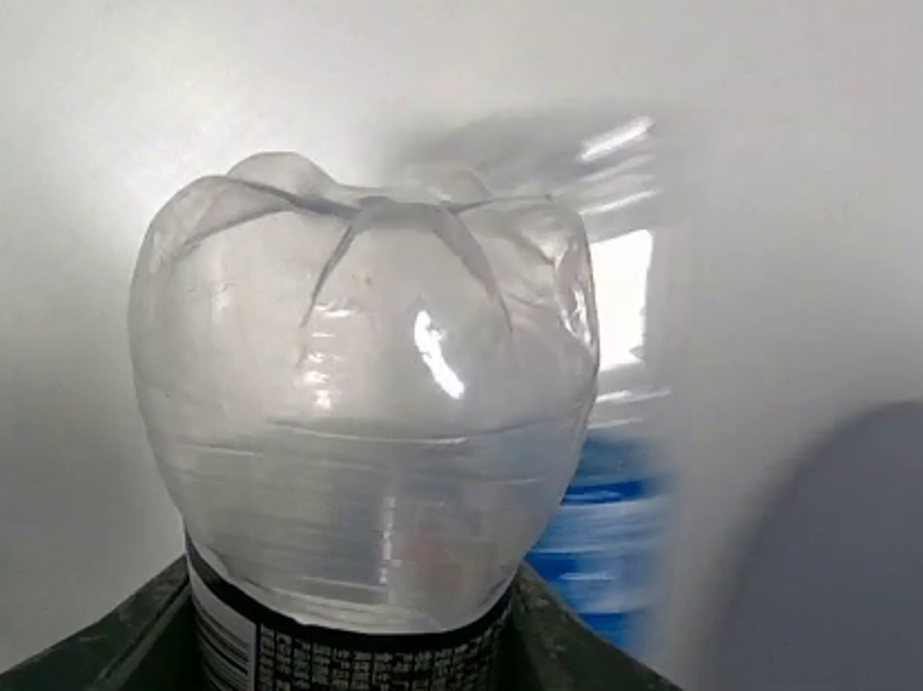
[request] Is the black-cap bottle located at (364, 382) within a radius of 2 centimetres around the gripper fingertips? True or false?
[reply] False.
